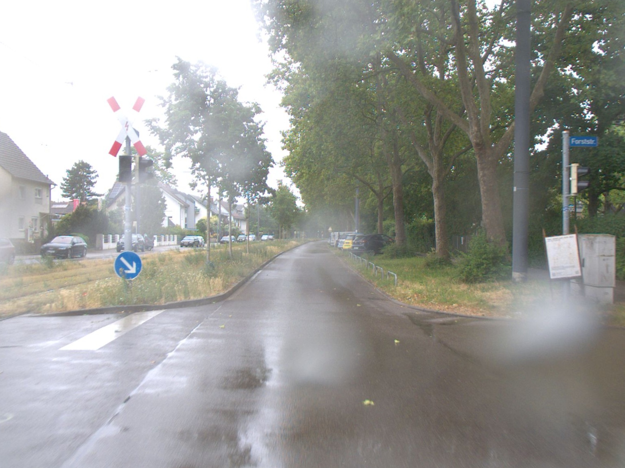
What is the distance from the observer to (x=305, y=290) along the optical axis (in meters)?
19.4

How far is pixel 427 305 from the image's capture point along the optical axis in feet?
52.7

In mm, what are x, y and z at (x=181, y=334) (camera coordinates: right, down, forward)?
(-2834, 2068, 14201)

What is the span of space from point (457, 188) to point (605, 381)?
3017 cm

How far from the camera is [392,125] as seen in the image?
3836cm

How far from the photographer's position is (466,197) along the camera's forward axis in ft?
119

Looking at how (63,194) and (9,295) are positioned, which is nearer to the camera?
(63,194)

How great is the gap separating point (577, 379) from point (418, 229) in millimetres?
47058

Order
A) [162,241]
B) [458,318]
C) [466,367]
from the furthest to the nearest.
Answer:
1. [162,241]
2. [458,318]
3. [466,367]

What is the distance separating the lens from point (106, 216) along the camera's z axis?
13963 millimetres

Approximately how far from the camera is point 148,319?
13987 mm

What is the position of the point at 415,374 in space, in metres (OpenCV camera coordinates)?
(1.17, 1.52, 7.48)

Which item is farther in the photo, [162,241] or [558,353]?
[162,241]

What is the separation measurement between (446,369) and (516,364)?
100 cm

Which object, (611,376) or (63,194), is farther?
(63,194)

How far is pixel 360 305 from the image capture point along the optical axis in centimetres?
1559

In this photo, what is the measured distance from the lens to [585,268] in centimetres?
1384

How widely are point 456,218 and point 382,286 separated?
21619 mm

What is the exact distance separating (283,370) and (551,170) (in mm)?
17077

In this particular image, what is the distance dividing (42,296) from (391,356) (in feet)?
35.9

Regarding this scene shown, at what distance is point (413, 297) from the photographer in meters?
17.5

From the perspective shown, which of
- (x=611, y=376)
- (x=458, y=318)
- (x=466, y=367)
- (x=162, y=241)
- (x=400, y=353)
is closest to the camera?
(x=611, y=376)

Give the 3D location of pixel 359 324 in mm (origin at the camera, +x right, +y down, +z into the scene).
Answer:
(848, 1561, 11869)
